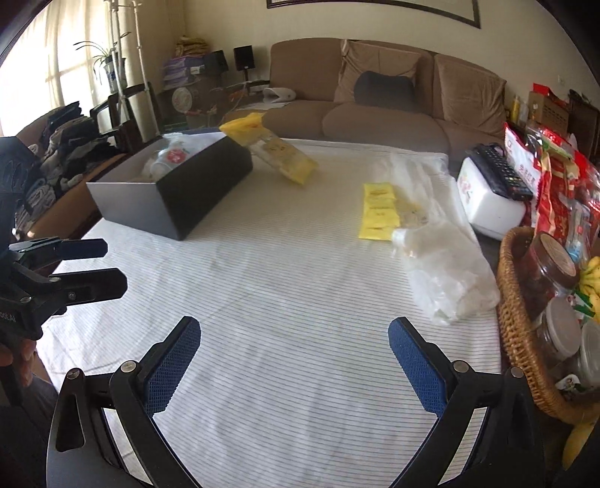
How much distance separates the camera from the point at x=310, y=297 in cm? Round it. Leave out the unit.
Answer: 28
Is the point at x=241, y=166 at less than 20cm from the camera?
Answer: no
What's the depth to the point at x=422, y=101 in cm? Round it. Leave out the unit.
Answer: 111
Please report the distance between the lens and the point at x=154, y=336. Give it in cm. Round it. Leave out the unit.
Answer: 24
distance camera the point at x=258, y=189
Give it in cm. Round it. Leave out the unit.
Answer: 47
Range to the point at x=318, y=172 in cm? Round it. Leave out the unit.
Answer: 51
